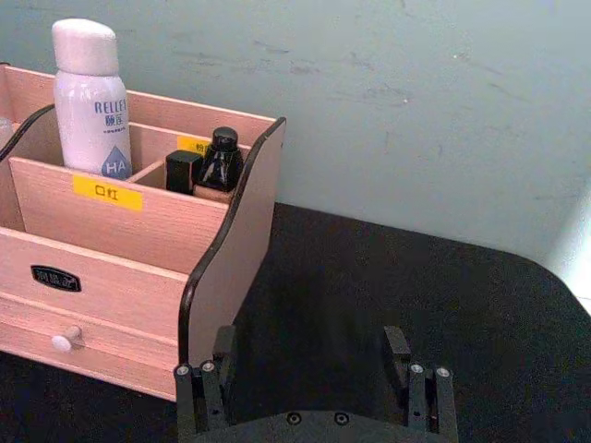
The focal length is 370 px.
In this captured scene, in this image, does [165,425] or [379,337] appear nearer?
[165,425]

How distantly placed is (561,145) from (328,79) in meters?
0.266

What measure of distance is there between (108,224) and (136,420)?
4.99 inches

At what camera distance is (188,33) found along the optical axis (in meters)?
0.411

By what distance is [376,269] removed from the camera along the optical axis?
14.95 inches

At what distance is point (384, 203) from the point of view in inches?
18.23

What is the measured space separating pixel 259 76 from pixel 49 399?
357mm

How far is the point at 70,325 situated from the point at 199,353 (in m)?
0.088

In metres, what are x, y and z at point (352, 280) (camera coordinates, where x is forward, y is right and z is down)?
(0.358, 0.058, 0.058)

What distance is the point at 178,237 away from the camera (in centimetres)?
24.4

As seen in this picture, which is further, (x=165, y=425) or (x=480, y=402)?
(x=480, y=402)

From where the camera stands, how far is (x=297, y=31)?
1.279ft

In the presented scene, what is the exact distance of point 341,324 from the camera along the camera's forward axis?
302mm

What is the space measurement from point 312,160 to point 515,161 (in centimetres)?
23.3

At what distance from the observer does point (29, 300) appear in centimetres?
21.8

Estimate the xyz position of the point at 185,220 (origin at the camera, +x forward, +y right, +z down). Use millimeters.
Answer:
(237, -70, -1)

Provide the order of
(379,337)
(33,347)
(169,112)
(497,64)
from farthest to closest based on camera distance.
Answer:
(497,64)
(169,112)
(379,337)
(33,347)

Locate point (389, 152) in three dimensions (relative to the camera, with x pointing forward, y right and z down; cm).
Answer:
(43.2, 11.4, -8.2)

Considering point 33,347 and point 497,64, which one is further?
point 497,64

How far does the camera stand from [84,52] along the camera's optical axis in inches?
8.59

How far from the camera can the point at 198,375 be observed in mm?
137

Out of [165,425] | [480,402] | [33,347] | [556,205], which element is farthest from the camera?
[556,205]

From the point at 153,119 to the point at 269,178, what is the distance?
125 millimetres
